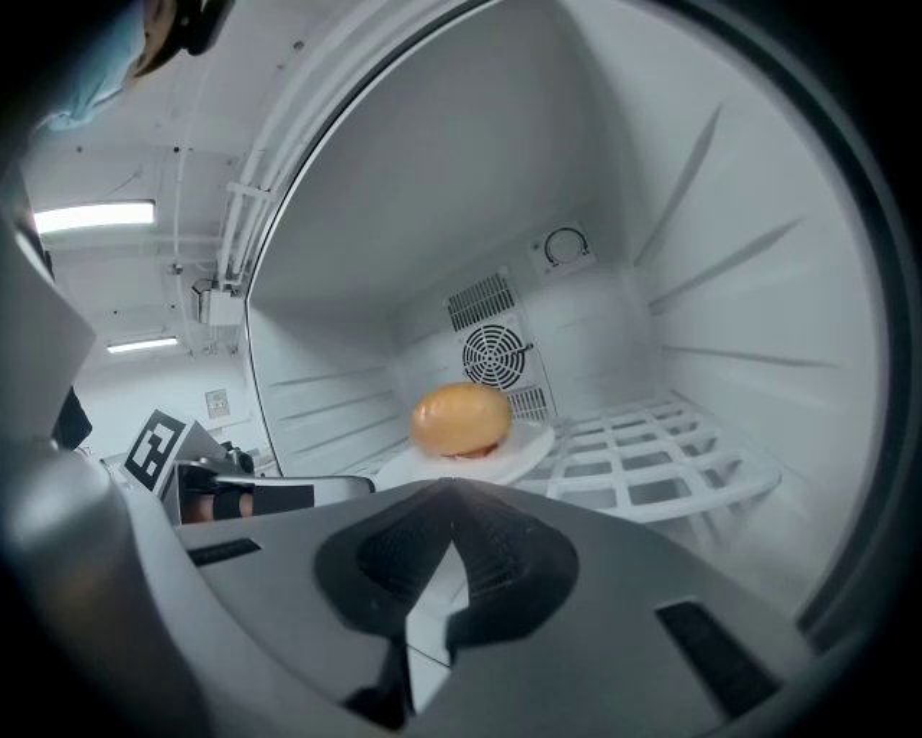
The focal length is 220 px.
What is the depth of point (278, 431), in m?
0.199
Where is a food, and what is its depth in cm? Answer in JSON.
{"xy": [463, 418], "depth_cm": 17.2}
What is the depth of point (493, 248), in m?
0.250
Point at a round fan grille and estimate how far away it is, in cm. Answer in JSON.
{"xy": [494, 352], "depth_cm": 26.8}
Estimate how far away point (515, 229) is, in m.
0.222
